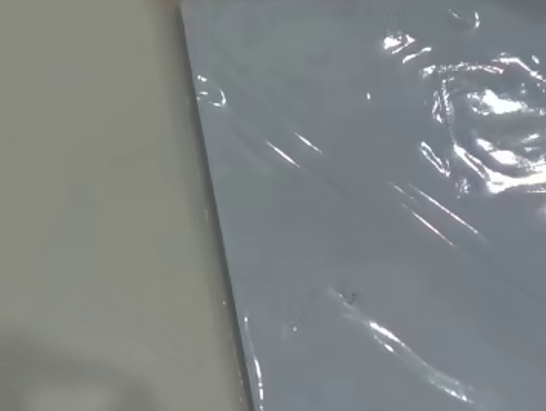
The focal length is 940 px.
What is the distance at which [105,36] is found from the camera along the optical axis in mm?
405

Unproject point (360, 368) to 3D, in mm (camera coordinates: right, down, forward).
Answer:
(38, 71, 411)

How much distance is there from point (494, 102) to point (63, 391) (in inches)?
9.41

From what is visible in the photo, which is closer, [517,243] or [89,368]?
[89,368]

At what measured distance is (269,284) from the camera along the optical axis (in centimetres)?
40.6

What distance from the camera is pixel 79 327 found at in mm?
378

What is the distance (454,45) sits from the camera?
45.4cm

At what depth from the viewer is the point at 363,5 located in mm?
445

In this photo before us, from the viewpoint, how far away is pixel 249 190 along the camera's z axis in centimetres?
41.2

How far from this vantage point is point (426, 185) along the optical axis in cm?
43.7

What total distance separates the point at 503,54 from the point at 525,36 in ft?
0.051

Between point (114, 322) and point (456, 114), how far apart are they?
0.186 meters

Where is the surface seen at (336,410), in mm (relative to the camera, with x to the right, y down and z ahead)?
(27, 88, 404)

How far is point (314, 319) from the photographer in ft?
1.342

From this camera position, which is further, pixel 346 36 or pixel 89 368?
pixel 346 36

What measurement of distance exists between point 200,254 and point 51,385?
8.3 cm

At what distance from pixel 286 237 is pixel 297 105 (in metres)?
0.060

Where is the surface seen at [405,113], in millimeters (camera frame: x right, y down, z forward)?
(60, -42, 440)

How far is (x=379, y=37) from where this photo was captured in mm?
444

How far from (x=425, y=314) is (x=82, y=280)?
0.504 ft
